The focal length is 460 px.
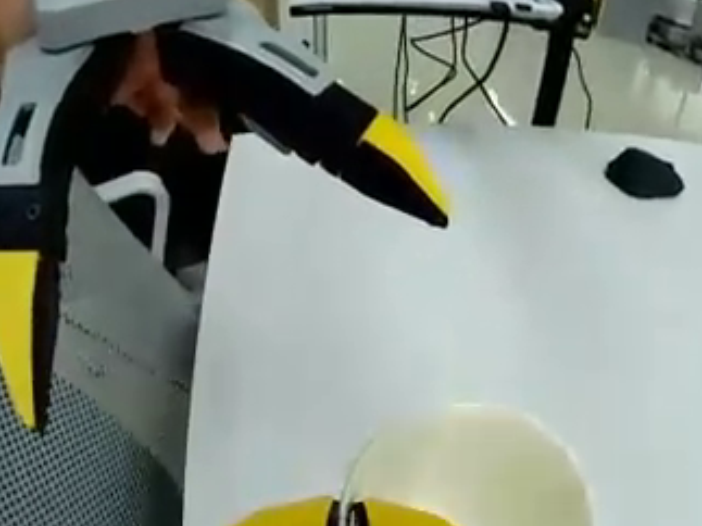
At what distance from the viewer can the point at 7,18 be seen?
142mm

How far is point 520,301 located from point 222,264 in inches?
8.68

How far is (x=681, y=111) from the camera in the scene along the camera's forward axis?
2486 millimetres

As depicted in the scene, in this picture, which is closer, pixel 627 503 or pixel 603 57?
pixel 627 503

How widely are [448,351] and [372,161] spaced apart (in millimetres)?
153

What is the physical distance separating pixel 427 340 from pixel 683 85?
13.698ft

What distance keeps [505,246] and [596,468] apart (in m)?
0.19

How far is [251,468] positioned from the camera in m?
0.22

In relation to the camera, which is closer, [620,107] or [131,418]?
[131,418]

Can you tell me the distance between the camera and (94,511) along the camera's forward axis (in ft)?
0.60

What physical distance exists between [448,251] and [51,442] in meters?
0.30

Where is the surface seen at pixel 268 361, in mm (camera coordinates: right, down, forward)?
(-51, 61, 274)

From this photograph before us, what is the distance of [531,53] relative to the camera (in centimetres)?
292.7

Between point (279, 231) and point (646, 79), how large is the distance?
3.78 meters

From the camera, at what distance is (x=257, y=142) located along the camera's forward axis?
0.46 meters

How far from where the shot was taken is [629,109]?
92.95 inches

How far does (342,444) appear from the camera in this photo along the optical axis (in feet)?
0.77

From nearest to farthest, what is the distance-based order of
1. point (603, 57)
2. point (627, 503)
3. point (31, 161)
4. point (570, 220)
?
point (31, 161)
point (627, 503)
point (570, 220)
point (603, 57)

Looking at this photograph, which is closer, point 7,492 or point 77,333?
point 7,492

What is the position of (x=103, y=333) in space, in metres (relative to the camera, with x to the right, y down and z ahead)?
(-0.141, 0.039, 0.231)

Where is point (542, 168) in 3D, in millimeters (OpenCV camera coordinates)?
(199, -100, 440)

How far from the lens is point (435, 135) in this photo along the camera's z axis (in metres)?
0.48

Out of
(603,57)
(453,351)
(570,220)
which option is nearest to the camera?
(453,351)
